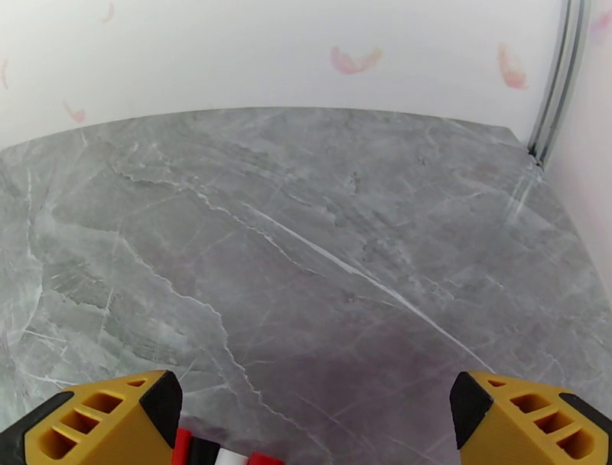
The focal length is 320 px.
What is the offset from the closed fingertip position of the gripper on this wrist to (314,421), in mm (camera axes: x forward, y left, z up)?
(70, 2, -57)

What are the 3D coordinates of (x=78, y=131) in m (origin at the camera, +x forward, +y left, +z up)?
(0.431, 0.421, 0.182)

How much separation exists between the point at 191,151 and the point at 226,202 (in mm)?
111

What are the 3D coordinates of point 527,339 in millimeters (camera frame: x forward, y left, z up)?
(186, -156, -77)

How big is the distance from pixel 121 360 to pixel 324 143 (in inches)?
11.59

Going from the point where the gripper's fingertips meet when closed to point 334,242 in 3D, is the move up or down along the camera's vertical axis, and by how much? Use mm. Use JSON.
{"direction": "up", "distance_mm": 42}

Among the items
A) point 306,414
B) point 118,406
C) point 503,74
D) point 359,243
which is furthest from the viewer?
point 503,74

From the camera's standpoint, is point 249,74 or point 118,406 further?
point 249,74

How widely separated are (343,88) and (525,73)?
0.272 meters

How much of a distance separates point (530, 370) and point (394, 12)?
1.312 feet

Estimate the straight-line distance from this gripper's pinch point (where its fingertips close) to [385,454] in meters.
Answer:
0.099

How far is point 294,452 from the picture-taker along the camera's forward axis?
14.7 centimetres

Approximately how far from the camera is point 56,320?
0.630ft

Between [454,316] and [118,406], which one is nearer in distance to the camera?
[118,406]

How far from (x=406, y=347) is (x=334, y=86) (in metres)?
0.340

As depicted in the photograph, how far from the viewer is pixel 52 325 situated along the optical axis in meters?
0.189

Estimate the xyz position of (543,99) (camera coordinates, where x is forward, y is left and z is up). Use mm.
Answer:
(351, -343, 202)

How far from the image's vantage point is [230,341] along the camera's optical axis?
19.5 cm

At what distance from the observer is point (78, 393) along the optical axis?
6.1 centimetres

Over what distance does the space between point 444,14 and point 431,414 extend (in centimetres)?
42.2

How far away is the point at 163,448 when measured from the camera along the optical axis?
7.2cm

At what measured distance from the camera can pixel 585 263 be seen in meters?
0.231

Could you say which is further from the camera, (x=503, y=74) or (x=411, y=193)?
(x=503, y=74)

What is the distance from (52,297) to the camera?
20.7cm

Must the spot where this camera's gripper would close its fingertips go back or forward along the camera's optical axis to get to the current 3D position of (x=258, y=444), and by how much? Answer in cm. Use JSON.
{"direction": "forward", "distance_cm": 5.9}

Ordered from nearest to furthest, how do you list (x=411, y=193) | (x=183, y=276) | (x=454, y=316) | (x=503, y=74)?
(x=454, y=316) < (x=183, y=276) < (x=411, y=193) < (x=503, y=74)

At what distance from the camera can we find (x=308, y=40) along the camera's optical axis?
0.355m
